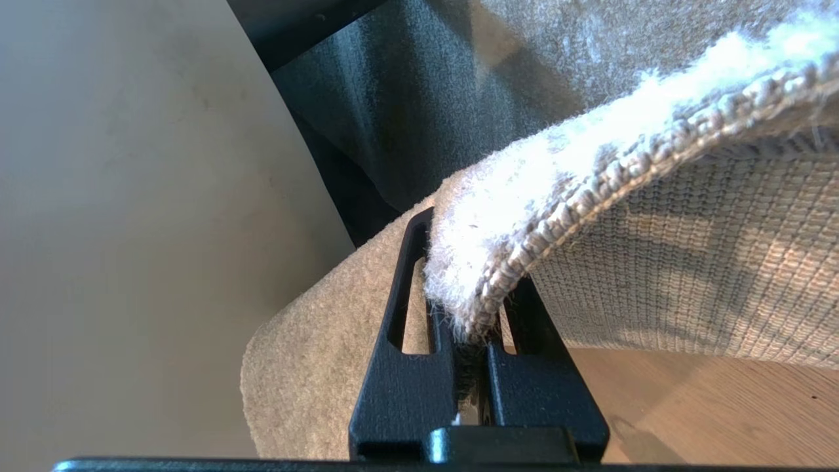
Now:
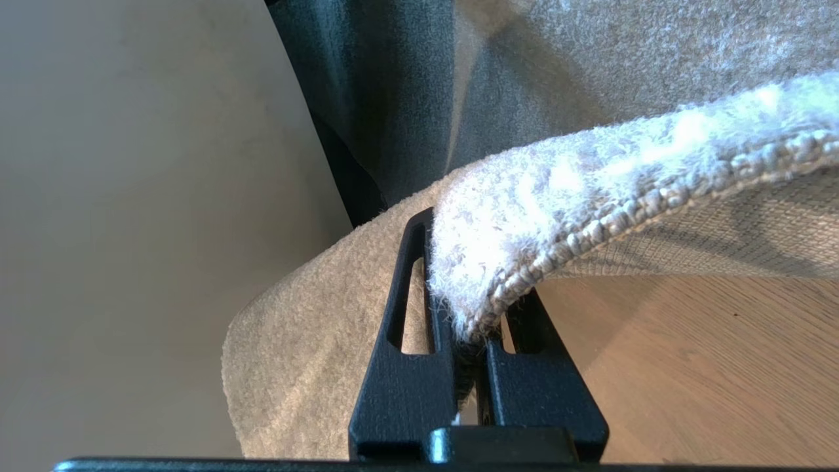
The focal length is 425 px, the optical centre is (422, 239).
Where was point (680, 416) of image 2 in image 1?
out of view
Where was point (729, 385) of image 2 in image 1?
out of view
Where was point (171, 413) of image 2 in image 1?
out of view
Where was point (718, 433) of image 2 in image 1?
out of view
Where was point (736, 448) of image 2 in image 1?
out of view
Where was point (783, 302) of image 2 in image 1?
out of view
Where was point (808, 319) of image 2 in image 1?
out of view
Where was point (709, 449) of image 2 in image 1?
out of view
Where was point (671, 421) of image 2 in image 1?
out of view
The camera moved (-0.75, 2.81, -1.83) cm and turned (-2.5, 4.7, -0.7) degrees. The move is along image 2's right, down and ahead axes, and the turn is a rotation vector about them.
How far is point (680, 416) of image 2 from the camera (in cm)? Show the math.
Same point in image 1: out of view, so can't triangulate
Estimated depth: about 36.9 cm
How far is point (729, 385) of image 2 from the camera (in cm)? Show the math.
Same point in image 1: out of view, so can't triangulate
Estimated depth: about 29.7 cm
